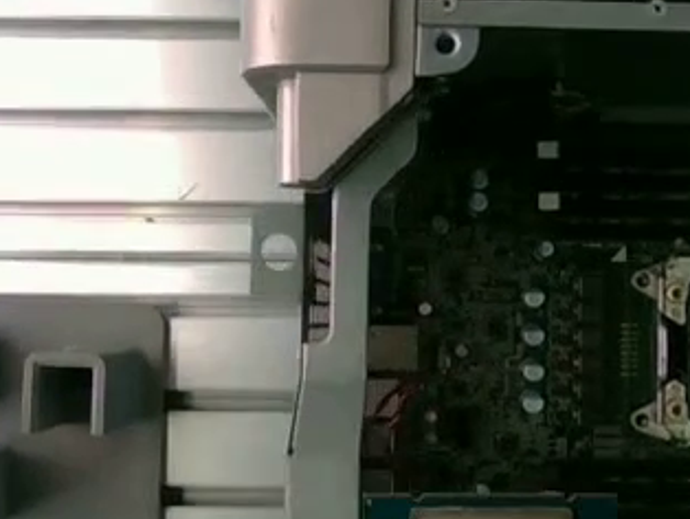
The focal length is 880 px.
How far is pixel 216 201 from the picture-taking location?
1.252ft

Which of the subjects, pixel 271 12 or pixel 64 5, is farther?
pixel 64 5

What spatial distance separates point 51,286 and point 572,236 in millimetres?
220

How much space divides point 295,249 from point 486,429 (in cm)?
15.9

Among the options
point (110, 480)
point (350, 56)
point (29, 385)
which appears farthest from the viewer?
point (110, 480)

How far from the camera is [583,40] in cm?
21.5

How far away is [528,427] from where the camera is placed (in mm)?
342

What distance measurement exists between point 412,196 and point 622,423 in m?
0.124

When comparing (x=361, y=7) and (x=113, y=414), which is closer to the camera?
(x=361, y=7)

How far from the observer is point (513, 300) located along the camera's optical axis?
346 millimetres

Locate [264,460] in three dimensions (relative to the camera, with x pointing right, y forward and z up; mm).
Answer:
(-33, 373, -85)

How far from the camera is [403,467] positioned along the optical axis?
13.33 inches

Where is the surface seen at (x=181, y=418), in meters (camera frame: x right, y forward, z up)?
(-0.068, 0.377, -0.067)

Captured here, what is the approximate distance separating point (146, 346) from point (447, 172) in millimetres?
145

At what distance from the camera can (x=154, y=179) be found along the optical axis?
384 mm

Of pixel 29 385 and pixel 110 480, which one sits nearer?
pixel 29 385

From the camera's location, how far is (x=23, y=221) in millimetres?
388

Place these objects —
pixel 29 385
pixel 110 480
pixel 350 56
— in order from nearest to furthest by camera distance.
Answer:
pixel 350 56 → pixel 29 385 → pixel 110 480

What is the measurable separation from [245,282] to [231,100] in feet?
0.259

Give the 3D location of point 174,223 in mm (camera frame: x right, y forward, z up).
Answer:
(-72, 383, 15)

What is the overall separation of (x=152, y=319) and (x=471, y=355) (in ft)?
0.440

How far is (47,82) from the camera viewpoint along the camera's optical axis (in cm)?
39.1

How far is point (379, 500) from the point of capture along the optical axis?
155 mm
